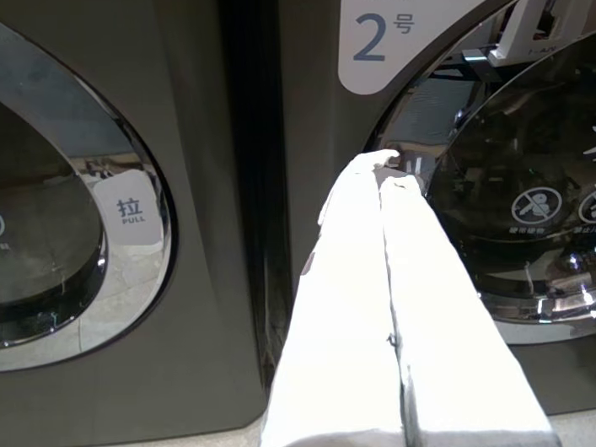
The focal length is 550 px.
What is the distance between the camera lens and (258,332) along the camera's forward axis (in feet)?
2.630

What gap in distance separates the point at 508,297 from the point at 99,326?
0.531m

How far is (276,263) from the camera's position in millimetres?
727

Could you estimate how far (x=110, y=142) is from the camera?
515mm

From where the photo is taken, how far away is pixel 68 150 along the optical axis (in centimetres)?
52.1

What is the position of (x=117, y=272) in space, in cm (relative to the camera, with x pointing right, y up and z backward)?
(-20.9, -5.7, -64.3)

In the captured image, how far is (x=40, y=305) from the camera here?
690mm

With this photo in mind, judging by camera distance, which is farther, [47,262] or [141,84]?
[47,262]

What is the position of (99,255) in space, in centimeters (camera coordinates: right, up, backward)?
(-22.5, -3.7, -63.0)

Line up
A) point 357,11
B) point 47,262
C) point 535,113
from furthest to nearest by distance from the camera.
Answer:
point 47,262, point 535,113, point 357,11

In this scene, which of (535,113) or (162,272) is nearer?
(535,113)

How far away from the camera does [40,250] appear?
0.624 metres

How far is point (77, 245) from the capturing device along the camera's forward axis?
2.031 feet

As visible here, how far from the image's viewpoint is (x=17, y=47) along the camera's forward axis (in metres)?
0.443

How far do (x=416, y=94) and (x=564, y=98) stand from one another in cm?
14.4

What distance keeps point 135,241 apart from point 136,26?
253 mm

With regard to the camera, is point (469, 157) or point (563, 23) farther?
point (469, 157)

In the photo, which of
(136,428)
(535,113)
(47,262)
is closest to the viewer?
(535,113)

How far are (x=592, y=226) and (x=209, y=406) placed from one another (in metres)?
0.638

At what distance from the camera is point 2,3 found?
41.4 centimetres

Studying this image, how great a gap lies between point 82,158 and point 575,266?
1.934 feet

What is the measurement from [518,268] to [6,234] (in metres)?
0.601

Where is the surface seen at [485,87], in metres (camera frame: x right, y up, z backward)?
(0.168, 0.122, -0.477)
